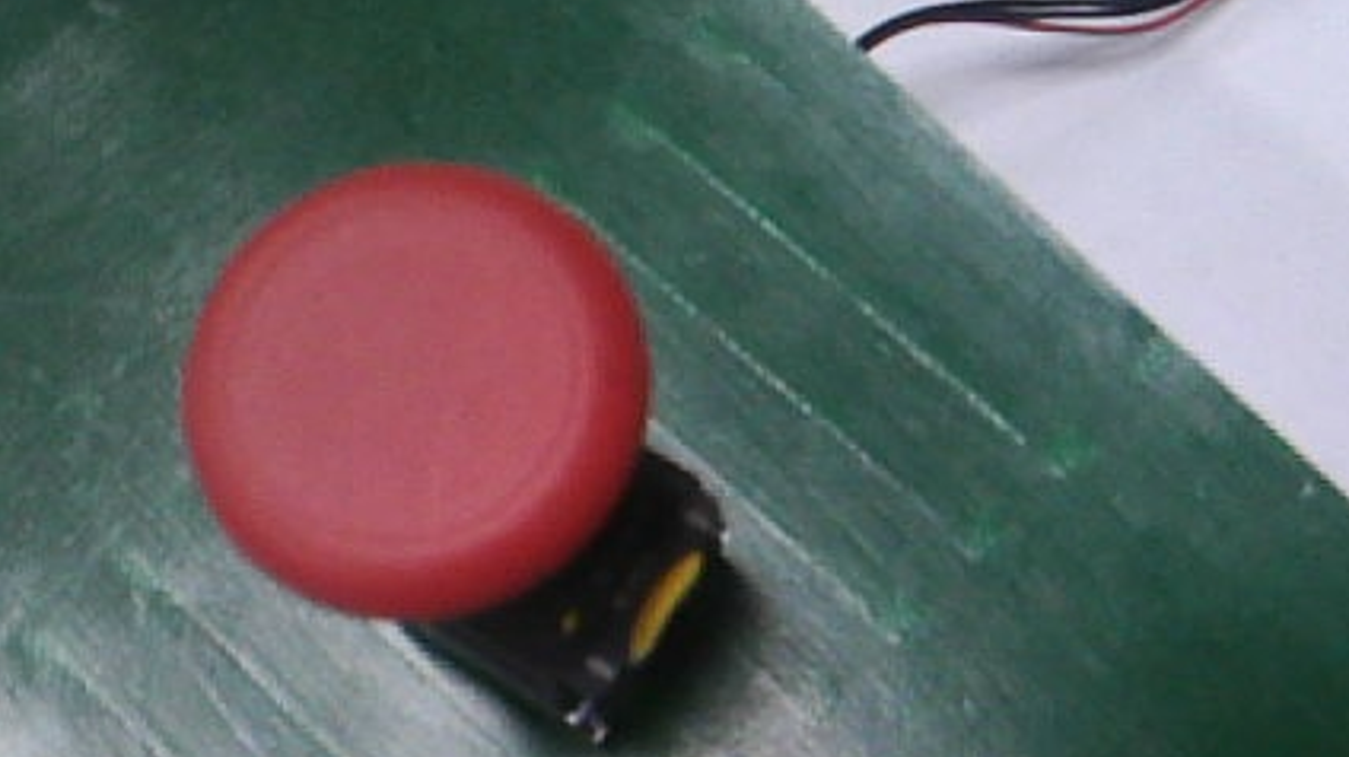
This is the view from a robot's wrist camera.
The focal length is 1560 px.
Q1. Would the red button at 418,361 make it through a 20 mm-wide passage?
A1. No

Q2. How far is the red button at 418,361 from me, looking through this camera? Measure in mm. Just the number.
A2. 130

